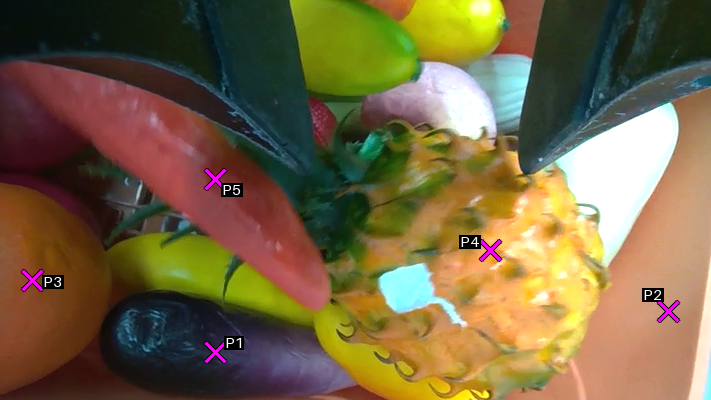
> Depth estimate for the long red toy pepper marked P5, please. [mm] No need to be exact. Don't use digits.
One hundred twenty-two millimetres
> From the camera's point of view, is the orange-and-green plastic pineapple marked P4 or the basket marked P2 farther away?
The basket
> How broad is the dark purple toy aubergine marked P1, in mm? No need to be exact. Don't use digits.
Forty-one millimetres
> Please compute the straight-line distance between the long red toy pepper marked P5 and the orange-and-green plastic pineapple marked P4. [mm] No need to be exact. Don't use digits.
Seventy-nine millimetres
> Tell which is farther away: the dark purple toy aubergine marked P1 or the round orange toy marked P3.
The dark purple toy aubergine
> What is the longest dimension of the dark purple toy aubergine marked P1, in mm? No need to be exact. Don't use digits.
One hundred twenty-three millimetres
